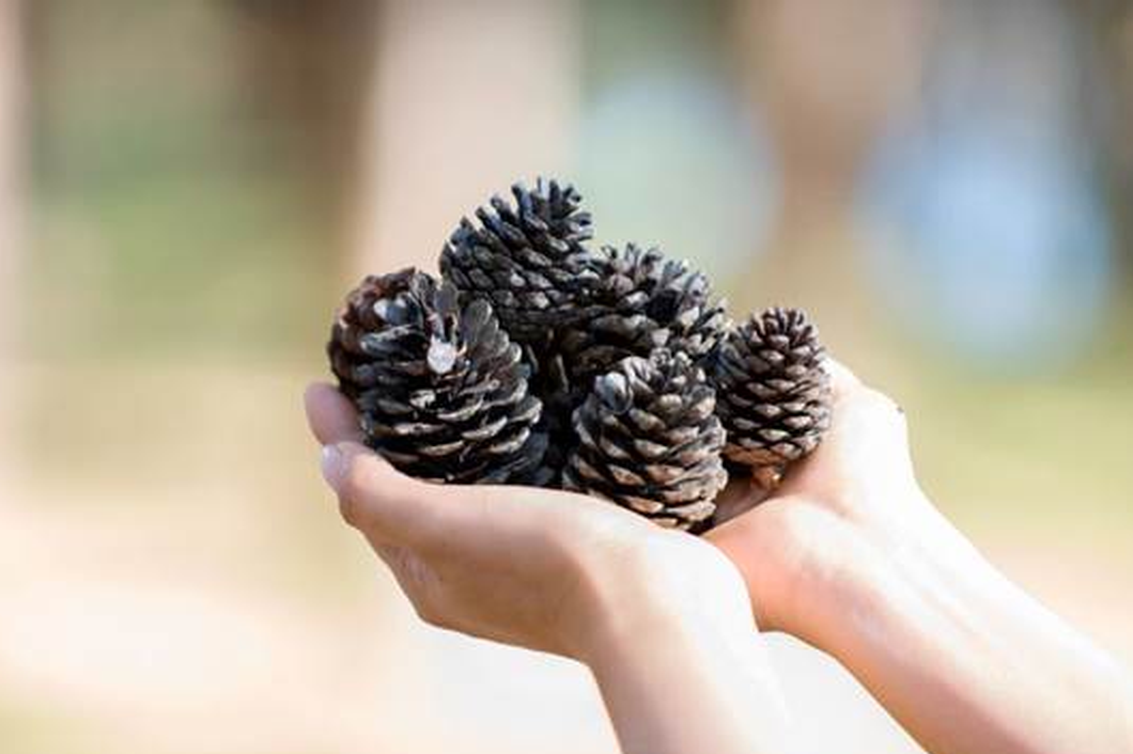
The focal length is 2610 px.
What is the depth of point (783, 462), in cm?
84.4
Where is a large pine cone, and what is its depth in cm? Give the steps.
Location: (625, 330)
Opposite edges: (546, 400), (693, 270)
Apparent span = sqrt((693 - 546)^2 + (400 - 270)^2) = 196 px
True span ≈ 6.3 cm
Depth = focal length * true span / apparent span = 2610 * 6.3 / 196 = 83.9 cm
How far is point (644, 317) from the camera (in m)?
0.830
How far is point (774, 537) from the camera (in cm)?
82.5
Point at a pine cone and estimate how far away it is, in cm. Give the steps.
Location: (435, 381)
Opposite edges: (351, 291), (524, 477)
Apparent span = sqrt((524 - 351)^2 + (477 - 291)^2) = 254 px
True span ≈ 7.7 cm
Depth = focal length * true span / apparent span = 2610 * 7.7 / 254 = 79.1 cm
